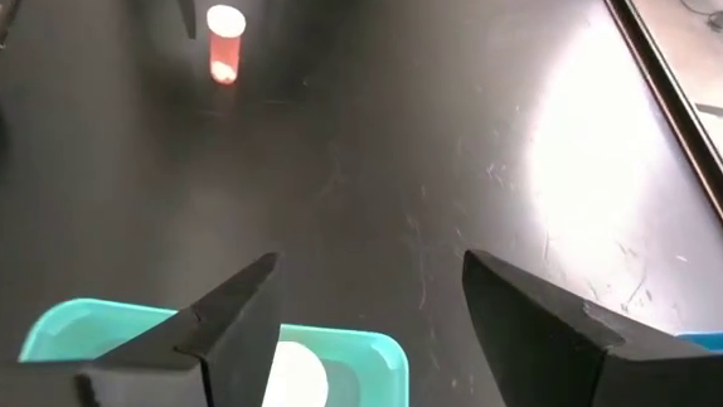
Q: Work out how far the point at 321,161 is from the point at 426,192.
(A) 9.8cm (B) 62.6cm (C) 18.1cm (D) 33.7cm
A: (A) 9.8cm
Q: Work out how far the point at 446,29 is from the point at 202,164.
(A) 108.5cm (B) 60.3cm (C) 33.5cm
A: (C) 33.5cm
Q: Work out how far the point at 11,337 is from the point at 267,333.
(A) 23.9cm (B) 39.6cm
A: (A) 23.9cm
